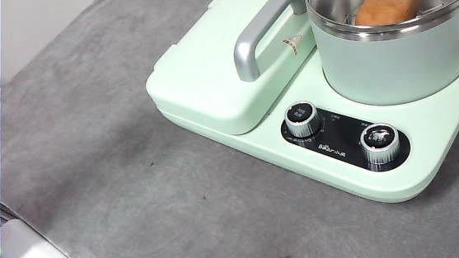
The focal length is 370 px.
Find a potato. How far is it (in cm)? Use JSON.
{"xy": [388, 6], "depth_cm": 32.2}
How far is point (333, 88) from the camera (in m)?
0.40
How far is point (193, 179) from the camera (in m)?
0.47
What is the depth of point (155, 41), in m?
0.66
